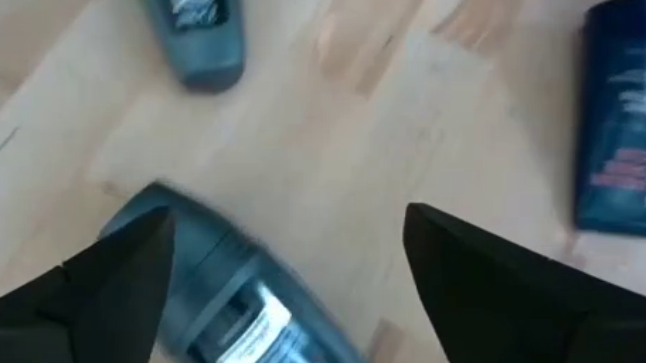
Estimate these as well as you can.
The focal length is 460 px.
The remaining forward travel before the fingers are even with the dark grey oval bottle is 0.016 metres.
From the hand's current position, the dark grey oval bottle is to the left.
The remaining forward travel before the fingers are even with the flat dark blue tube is 0.090 metres.
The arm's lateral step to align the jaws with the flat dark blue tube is 0.145 metres right.
